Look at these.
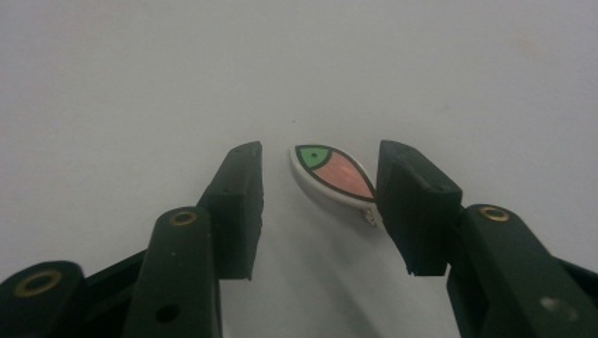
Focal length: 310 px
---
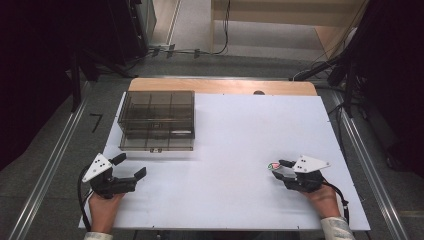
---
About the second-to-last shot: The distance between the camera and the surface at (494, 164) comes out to 0.148 m.
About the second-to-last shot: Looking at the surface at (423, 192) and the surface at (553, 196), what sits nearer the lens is the surface at (423, 192).
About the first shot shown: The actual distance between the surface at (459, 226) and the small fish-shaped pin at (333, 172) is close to 0.059 m.
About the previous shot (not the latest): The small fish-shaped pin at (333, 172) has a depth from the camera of 0.124 m.
